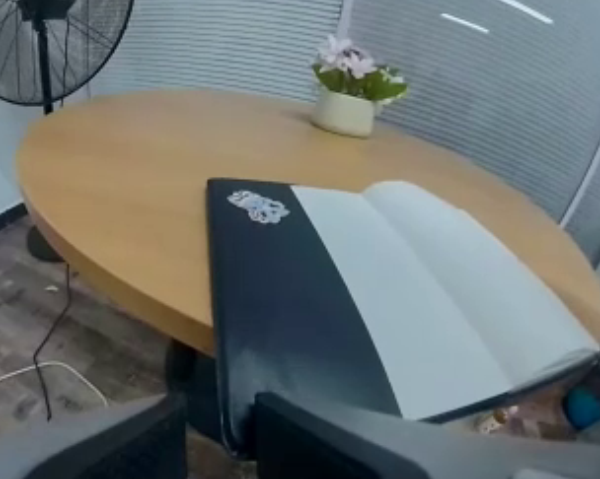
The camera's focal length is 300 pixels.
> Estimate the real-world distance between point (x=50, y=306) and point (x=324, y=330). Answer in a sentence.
It comes to 46.5 inches.
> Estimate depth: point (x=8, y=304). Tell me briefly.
Approximately 29.9 inches.
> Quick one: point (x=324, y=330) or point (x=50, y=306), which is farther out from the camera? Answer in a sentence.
Point (x=50, y=306) is deeper.
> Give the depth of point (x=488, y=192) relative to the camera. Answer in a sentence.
The depth is 21.8 inches.
